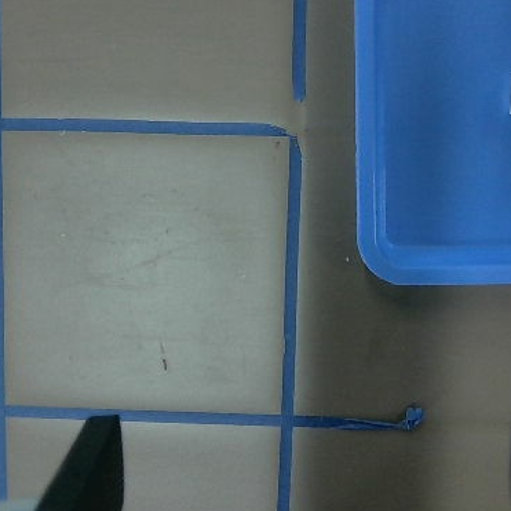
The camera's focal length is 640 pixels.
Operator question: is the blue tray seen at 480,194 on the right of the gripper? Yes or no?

yes

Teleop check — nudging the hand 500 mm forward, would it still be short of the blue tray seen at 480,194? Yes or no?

no

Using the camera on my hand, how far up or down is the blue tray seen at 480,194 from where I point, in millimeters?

up by 18 mm

